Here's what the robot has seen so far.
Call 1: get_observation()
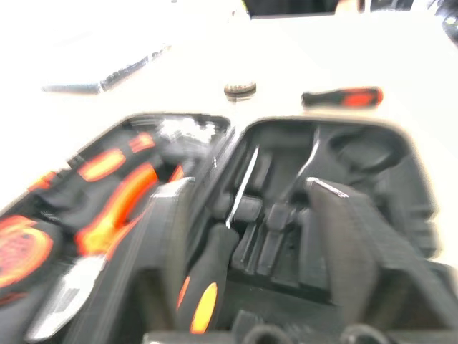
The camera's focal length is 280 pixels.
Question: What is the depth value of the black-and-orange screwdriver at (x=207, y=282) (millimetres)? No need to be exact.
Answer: 146 millimetres

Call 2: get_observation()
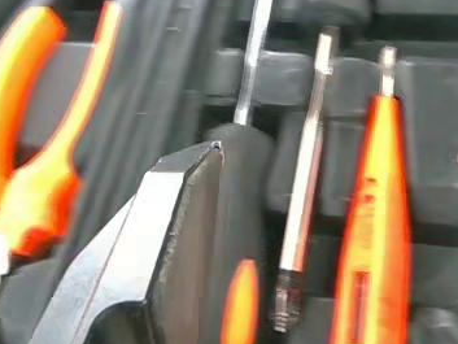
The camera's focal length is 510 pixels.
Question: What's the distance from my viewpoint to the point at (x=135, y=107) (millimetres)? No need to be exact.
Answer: 156 millimetres

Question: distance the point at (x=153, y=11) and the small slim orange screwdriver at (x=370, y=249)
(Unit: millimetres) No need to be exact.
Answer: 108 millimetres

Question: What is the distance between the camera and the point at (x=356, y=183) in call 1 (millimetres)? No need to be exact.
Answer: 195 millimetres

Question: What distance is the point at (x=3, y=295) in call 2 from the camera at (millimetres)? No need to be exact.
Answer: 143 millimetres

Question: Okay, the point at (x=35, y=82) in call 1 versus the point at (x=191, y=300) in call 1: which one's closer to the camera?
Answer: The point at (x=191, y=300) in call 1

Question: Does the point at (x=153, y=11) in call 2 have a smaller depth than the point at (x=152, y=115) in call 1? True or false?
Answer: True

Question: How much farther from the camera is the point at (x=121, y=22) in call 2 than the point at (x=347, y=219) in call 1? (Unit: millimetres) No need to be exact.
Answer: 101 millimetres

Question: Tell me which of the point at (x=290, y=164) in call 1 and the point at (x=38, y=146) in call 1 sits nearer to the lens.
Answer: The point at (x=290, y=164) in call 1

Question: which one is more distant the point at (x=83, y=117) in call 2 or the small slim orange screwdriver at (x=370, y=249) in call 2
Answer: The point at (x=83, y=117) in call 2

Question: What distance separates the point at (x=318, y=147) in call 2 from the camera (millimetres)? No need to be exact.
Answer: 145 millimetres

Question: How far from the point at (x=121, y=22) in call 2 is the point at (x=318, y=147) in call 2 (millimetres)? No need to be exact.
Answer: 81 millimetres

